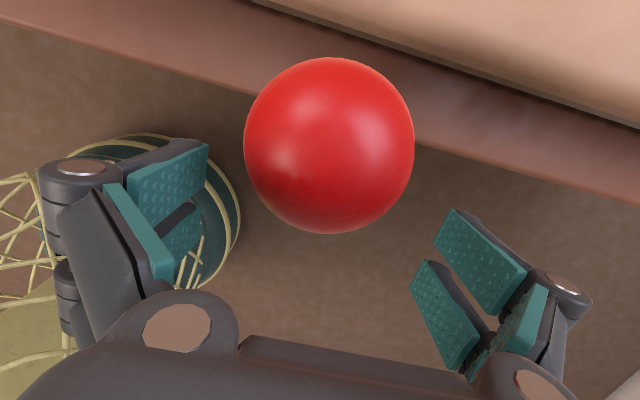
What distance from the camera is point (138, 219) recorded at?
55 millimetres

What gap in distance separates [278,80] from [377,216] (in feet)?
0.152

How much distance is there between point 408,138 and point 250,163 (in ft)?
0.139

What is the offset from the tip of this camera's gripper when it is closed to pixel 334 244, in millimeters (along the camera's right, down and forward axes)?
(58, 167, 933)

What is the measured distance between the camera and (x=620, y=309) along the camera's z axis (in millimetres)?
1203

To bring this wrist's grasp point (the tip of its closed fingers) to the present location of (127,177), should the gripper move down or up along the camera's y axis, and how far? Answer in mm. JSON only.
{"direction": "up", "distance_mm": 18}

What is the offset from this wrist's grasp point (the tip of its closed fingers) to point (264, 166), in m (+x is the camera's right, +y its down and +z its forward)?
(-0.015, -0.021, -0.060)

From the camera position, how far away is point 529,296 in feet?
0.235

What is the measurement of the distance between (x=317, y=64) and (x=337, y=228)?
1.75 inches

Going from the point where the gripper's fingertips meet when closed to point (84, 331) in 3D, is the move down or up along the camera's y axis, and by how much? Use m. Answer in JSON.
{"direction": "down", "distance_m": 0.021}

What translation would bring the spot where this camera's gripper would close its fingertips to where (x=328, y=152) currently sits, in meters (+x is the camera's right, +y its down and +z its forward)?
(0.002, -0.023, -0.065)

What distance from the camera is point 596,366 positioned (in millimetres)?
1359

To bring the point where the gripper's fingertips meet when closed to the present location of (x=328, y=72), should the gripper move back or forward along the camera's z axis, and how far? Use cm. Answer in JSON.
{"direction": "back", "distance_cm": 6.6}

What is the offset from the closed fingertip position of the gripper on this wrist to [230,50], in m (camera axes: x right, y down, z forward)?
(-0.054, -0.102, 0.030)

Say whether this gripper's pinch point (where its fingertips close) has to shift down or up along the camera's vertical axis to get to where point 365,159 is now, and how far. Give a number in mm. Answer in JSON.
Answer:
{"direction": "up", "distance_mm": 22}

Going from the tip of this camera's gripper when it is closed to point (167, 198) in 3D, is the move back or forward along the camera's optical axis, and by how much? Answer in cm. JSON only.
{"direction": "back", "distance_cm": 4.0}

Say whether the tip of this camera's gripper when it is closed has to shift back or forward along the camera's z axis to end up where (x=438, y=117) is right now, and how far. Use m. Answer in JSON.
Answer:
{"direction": "forward", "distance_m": 0.046}

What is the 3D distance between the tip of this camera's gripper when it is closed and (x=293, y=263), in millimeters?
1008

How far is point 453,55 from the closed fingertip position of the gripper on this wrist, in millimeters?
112

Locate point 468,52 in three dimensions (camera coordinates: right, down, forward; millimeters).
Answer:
(73, -73, 130)
